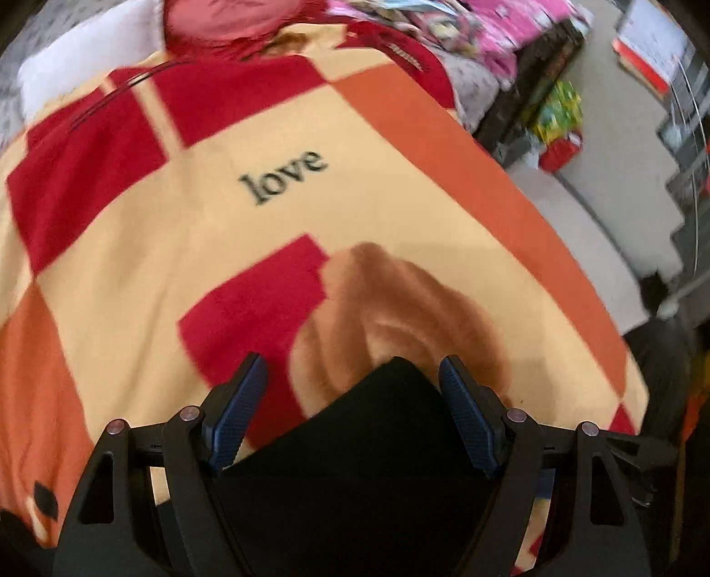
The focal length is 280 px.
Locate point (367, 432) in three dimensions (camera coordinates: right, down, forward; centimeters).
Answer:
(0.6, 6.8, 12.0)

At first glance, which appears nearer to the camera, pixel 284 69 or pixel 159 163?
pixel 159 163

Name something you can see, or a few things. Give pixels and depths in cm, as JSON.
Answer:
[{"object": "patterned blanket", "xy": [175, 247], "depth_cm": 13.6}, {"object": "black pants", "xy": [356, 447], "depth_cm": 11.7}]

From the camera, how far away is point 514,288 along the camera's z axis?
0.510 feet

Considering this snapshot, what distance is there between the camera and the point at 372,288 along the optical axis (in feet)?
0.481

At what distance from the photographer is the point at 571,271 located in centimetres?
16.7

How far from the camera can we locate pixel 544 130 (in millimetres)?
1035

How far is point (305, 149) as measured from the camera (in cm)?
17.2

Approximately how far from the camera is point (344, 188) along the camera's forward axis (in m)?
0.169

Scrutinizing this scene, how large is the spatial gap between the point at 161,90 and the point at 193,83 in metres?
0.025

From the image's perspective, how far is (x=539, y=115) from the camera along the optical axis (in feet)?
3.372

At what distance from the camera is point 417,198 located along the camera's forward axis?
17.2cm

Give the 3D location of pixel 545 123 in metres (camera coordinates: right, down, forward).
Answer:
(0.988, -0.857, 1.017)

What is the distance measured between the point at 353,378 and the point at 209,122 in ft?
0.611

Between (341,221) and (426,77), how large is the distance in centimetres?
36.8

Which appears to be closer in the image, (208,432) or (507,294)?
(208,432)

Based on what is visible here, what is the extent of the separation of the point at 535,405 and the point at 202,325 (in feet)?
0.617
